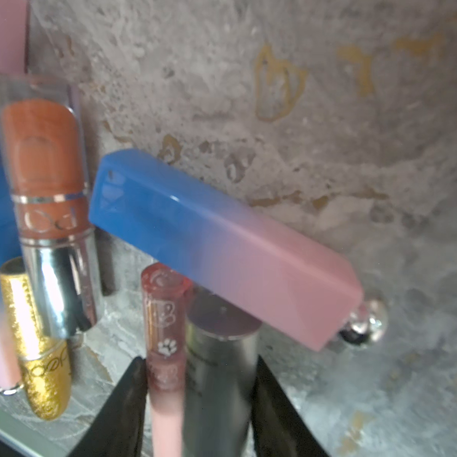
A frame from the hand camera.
If a robot correctly reported which side of the lipstick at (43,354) the pink gloss tube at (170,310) is on, what did it report, left or right? right
In a horizontally flipped copy of this image, which side of the pink gloss tube would the lipstick be on, right or left? right
